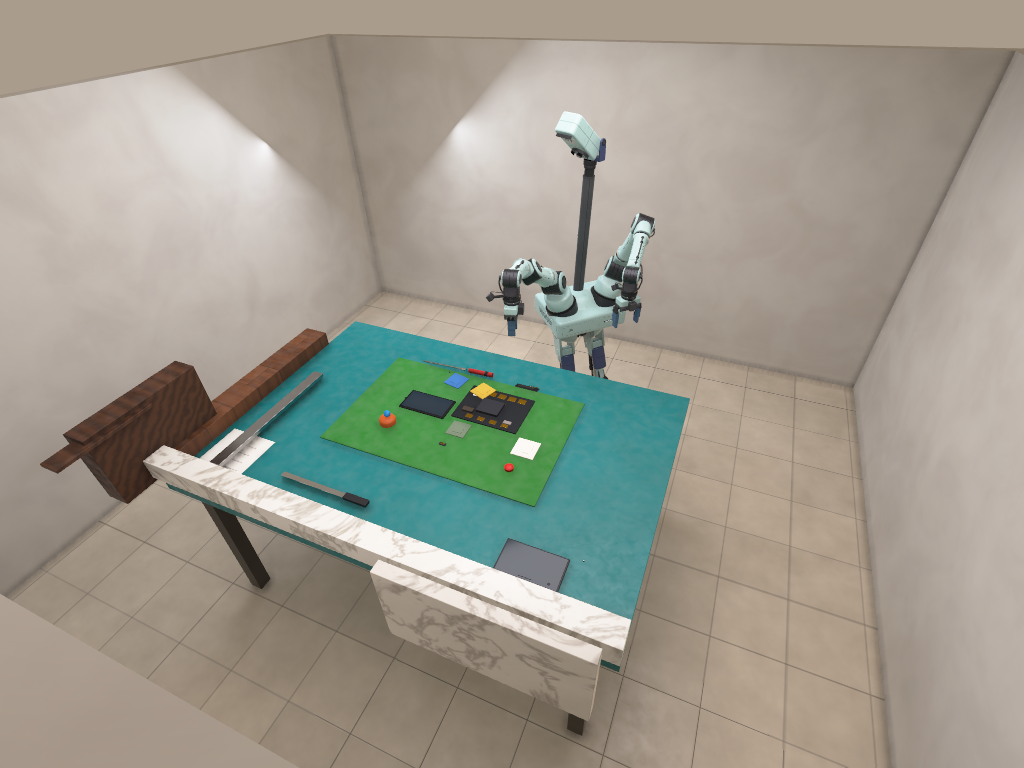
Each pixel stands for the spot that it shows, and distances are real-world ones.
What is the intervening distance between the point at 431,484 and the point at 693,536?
143.1cm

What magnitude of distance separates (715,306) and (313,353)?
254.5cm

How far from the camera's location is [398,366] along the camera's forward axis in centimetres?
256.8

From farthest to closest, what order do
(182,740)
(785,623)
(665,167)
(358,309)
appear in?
(358,309)
(665,167)
(785,623)
(182,740)

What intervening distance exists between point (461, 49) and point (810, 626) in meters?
3.591

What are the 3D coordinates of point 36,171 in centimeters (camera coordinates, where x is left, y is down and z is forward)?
(199.8, -89.3, 224.7)

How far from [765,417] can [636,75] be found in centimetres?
214.4

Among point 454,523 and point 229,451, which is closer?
point 454,523

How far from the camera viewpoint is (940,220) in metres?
2.723

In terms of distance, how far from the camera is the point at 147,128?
2.613 metres

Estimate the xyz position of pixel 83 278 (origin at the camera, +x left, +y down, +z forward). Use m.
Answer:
(2.007, -0.494, 2.505)

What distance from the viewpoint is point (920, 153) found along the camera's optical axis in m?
2.673

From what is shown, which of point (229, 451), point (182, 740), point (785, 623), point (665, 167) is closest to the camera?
point (182, 740)

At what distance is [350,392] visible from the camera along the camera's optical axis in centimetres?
243.6

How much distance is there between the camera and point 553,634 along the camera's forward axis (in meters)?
1.225

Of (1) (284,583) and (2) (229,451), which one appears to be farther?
(1) (284,583)

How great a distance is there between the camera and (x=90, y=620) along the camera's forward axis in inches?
94.74

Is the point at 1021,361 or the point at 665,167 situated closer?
the point at 1021,361

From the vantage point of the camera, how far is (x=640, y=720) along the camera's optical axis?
2.036 m

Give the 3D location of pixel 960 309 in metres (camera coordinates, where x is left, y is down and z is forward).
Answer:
(-1.886, -0.313, 2.250)

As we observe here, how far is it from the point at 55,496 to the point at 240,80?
239.7 centimetres

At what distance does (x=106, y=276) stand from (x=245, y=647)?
187.1 centimetres

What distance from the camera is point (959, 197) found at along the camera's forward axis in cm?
255.3
